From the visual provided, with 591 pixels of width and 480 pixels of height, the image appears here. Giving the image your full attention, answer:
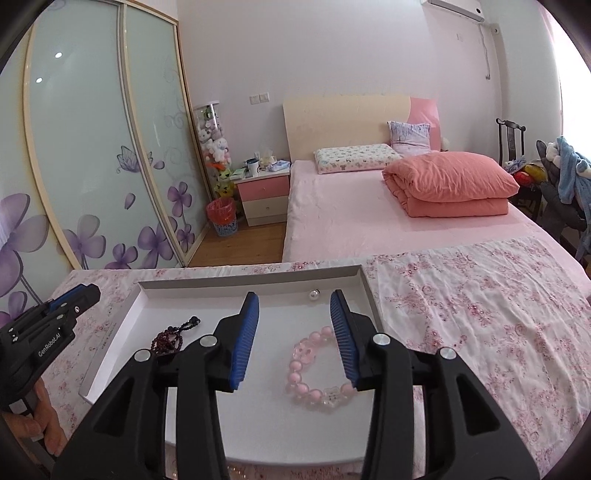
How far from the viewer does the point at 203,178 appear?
2081mm

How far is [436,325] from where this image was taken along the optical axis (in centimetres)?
20.0

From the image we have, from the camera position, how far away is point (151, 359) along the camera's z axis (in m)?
0.061

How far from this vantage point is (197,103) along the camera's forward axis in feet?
5.746

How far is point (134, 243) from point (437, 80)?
9.512 feet

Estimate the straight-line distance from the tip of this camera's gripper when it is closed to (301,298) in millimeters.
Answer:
143

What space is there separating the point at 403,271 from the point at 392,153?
62.31 inches

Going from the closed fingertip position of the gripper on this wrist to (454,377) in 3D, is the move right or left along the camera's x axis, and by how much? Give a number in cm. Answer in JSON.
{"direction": "right", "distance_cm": 5.1}

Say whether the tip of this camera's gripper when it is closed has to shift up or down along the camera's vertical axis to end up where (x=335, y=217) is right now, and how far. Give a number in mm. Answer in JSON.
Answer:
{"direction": "up", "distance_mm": 143}

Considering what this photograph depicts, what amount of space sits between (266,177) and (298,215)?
0.793 meters

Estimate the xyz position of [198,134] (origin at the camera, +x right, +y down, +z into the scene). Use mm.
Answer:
(-862, -940, 1755)

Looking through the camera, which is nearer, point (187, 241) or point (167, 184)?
point (167, 184)

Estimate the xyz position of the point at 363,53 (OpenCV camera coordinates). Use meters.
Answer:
(0.617, -1.671, 1.469)

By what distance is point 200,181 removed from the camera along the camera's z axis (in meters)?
2.026

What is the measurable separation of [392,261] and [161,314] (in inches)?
13.24

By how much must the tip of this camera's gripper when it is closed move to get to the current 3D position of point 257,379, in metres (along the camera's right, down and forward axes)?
(-0.037, 0.097, 0.058)

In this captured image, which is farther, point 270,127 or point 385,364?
point 270,127

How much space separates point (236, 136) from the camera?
1937 millimetres

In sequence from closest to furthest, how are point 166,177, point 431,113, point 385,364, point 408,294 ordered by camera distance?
1. point 385,364
2. point 408,294
3. point 166,177
4. point 431,113

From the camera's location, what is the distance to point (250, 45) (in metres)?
1.465

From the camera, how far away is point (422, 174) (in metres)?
0.882

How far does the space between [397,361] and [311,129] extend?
79.69 inches

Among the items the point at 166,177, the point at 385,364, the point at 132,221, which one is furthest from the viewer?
the point at 166,177

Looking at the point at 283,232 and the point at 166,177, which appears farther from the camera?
the point at 283,232

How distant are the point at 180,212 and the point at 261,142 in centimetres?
96.6

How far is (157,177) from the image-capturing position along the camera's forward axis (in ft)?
4.458

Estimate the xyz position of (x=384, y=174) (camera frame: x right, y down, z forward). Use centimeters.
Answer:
(57.0, -41.5, 133.1)
